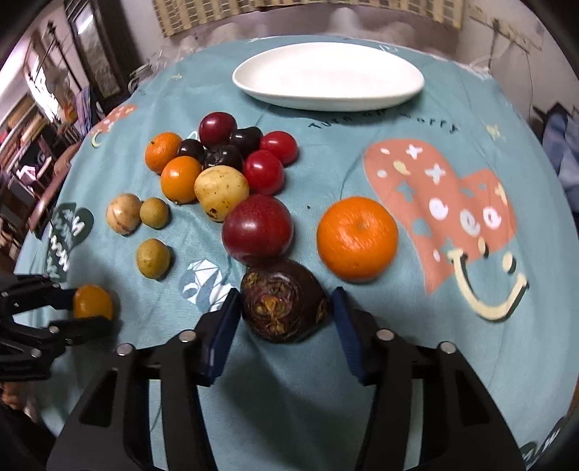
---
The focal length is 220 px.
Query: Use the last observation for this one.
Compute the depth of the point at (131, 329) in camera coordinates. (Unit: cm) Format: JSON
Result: {"estimate_cm": 12.7}
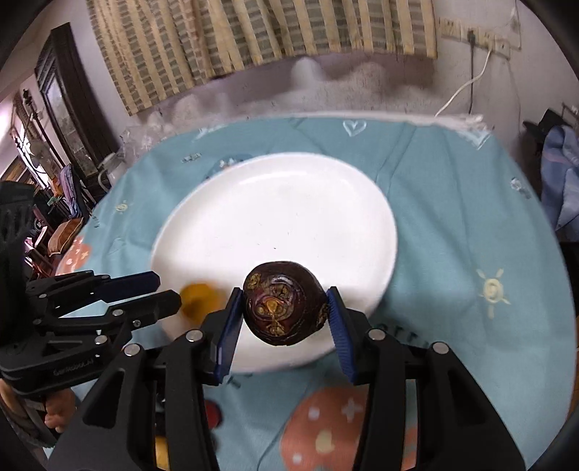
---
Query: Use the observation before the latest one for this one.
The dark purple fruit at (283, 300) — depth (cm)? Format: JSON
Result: {"estimate_cm": 10.4}
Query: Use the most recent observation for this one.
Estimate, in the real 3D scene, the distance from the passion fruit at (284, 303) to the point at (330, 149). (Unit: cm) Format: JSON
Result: {"estimate_cm": 27.3}
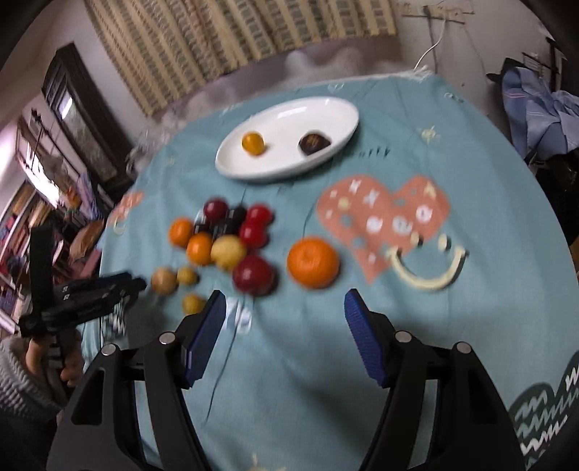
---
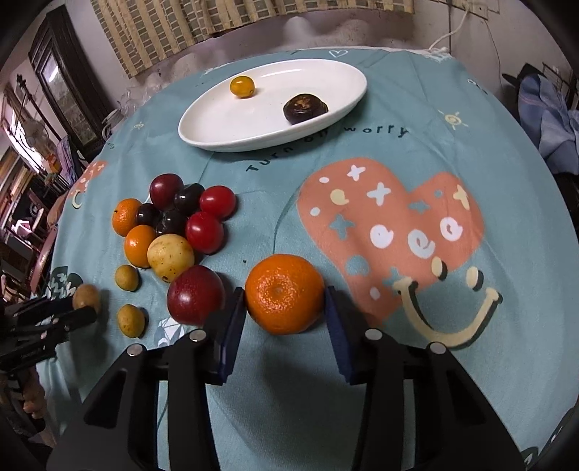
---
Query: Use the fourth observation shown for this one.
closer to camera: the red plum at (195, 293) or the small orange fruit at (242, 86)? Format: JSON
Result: {"estimate": "red plum"}
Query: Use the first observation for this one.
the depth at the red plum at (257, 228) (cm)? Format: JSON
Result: {"estimate_cm": 11.2}
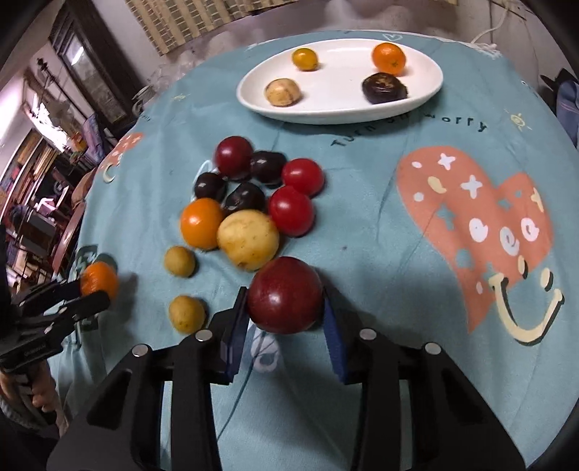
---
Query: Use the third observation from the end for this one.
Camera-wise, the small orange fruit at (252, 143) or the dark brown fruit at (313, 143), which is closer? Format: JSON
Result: {"estimate": "dark brown fruit"}
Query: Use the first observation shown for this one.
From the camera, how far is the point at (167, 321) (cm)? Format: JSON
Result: {"estimate_cm": 13.0}
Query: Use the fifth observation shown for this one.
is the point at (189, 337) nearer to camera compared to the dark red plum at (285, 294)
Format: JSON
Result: {"estimate": true}
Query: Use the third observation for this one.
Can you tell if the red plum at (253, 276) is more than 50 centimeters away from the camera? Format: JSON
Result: {"estimate": false}
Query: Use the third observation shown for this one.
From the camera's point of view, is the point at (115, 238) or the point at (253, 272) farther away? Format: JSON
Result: {"estimate": "point at (115, 238)"}
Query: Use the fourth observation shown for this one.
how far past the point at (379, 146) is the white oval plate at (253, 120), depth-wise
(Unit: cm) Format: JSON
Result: {"estimate_cm": 7.1}
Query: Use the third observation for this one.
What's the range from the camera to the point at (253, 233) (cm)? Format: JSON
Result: {"estimate_cm": 24.2}
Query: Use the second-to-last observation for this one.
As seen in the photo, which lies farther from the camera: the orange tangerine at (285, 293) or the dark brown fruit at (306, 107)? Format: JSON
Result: {"estimate": "dark brown fruit"}
